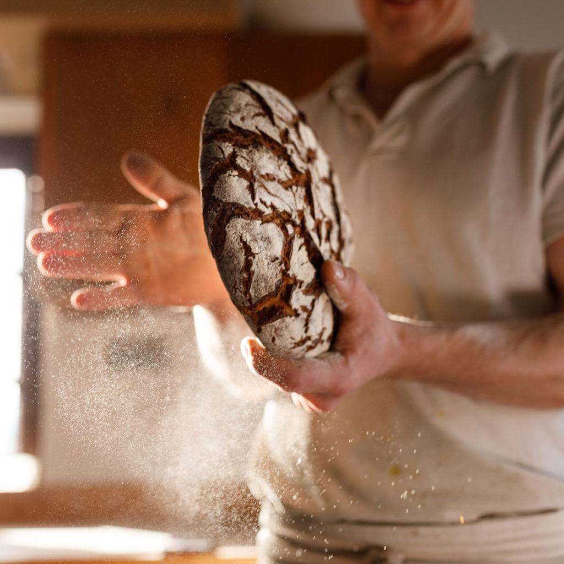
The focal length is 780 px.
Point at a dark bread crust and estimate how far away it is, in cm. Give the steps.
Position in the image: (272, 216)
Edges: (242, 83), (301, 356)
Apparent span = sqrt((301 - 242)^2 + (356 - 83)^2) = 279 px
Real span: about 22.3 cm
Distance from the camera = focal length * real span / apparent span = 780 * 22.3 / 279 = 62.3 cm
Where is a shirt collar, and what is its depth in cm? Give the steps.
Position in the image: (471, 55)
Edges: (329, 92), (509, 47)
Apparent span = sqrt((509 - 329)^2 + (92 - 47)^2) = 186 px
Real span: about 23.2 cm
Distance from the camera = focal length * real span / apparent span = 780 * 23.2 / 186 = 97.3 cm
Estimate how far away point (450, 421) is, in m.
0.849
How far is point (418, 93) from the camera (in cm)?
96.3
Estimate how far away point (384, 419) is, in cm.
79.4
